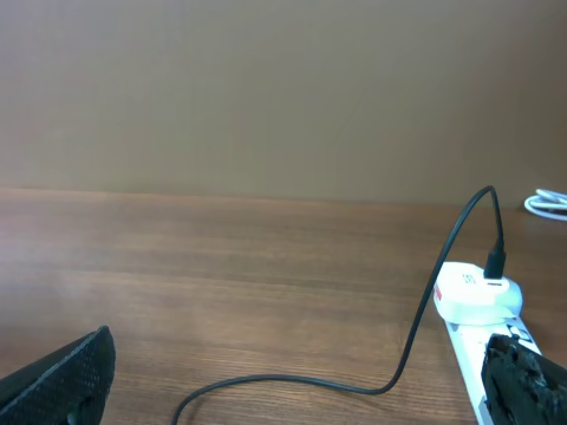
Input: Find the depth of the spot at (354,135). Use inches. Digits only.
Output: 23.3
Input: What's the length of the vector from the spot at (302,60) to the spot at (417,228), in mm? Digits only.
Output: 294
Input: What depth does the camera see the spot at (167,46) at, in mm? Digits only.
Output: 565
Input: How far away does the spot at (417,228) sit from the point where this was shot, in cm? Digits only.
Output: 55.0
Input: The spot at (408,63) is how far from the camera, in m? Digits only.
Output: 0.536
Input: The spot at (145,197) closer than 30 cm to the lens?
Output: No
